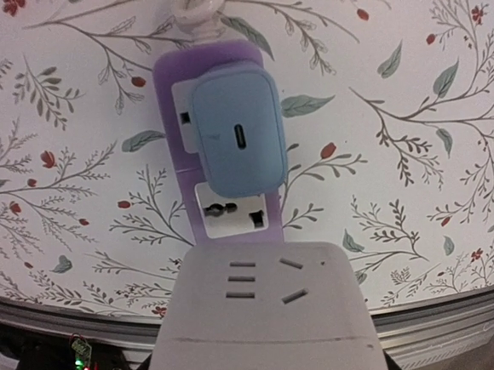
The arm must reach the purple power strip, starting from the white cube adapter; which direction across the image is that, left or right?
left
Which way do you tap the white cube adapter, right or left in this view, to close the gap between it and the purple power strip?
left
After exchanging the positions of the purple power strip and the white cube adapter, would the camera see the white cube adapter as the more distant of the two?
yes
